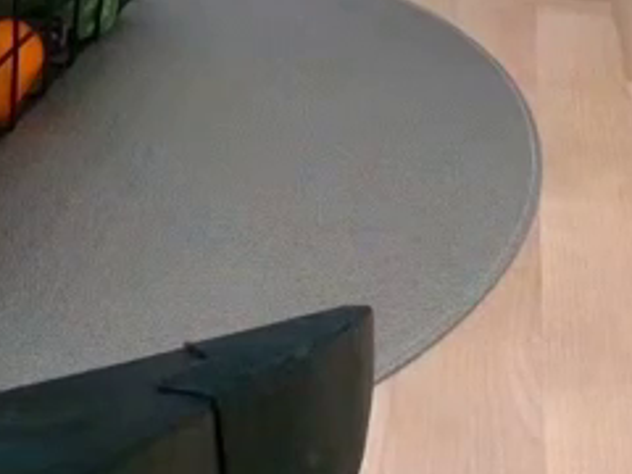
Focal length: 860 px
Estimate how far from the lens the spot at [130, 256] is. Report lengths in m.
Depth: 0.334 meters.
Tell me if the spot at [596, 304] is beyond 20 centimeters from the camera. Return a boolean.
True
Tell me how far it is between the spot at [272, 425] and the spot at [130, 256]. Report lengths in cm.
Just about 26.6 centimeters.
